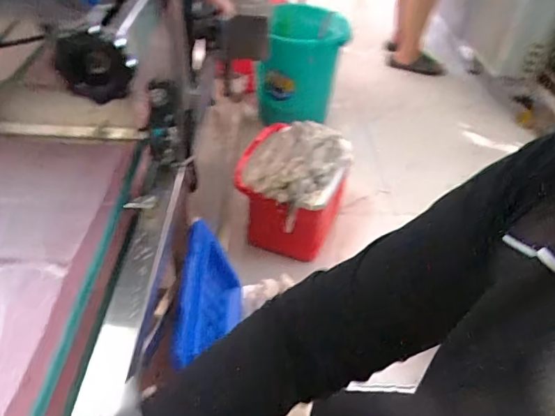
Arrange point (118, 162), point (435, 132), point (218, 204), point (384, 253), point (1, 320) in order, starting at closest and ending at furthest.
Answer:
point (384, 253)
point (1, 320)
point (118, 162)
point (218, 204)
point (435, 132)

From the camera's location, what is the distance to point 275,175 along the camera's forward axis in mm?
1060

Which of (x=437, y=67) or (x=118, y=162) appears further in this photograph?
(x=437, y=67)

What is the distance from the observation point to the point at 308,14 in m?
1.46

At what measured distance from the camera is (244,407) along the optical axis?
0.35 meters

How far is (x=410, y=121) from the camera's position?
68.60 inches

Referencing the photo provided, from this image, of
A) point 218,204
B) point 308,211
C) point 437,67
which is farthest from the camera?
point 437,67

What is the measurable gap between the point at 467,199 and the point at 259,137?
0.98 meters

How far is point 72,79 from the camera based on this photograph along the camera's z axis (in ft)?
1.24

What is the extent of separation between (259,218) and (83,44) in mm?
752

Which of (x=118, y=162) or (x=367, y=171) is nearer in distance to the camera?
(x=118, y=162)

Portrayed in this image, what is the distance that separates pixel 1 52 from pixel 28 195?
559mm

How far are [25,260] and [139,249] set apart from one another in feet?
0.41

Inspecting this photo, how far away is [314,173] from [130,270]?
0.62 meters

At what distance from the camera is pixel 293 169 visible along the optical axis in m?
1.07

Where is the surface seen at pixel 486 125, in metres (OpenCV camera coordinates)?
(0.763, -0.302, 1.667)

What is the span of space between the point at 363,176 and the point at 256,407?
3.841 ft

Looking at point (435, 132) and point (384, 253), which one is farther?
point (435, 132)

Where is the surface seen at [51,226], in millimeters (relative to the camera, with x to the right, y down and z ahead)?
(-284, 23, 573)

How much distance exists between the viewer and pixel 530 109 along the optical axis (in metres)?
1.65

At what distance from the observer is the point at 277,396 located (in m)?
0.35

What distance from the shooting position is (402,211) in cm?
133.6

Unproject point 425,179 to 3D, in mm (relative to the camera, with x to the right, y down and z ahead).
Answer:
(471, -92, 1451)
